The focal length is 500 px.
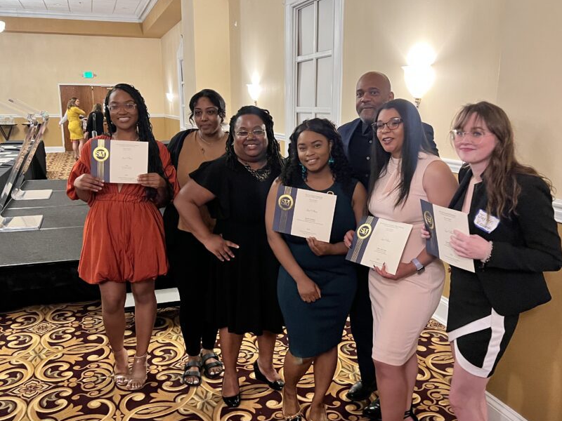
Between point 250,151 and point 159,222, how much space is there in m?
0.65

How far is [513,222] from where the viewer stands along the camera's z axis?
5.04 ft

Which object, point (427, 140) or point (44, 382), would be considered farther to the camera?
point (44, 382)

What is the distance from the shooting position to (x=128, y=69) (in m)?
14.8

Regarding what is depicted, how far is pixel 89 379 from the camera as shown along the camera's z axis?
2.68 metres

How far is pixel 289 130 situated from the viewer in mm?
5878

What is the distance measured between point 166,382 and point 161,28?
1192 centimetres

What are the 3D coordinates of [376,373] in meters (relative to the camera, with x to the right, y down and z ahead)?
(0.37, 0.62, 1.92)

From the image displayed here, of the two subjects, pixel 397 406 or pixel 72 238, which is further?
pixel 72 238

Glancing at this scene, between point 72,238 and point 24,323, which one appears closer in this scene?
point 24,323

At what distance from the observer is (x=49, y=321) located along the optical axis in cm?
340

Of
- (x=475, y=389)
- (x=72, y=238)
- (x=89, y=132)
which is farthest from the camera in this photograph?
(x=89, y=132)

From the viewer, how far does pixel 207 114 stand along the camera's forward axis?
2.43 metres

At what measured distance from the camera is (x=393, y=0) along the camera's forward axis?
12.2 feet

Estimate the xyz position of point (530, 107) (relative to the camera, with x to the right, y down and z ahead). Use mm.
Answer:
(936, -389, 1920)

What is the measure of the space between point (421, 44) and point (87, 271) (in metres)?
2.57

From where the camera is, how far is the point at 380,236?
1779mm

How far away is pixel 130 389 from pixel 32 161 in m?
6.35

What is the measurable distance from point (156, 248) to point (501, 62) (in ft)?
5.62

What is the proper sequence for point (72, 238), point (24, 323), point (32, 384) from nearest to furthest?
point (32, 384)
point (24, 323)
point (72, 238)

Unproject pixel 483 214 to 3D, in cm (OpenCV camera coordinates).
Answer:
(62, 1, 154)

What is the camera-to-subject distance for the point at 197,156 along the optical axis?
98.7 inches

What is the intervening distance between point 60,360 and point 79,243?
1213 mm
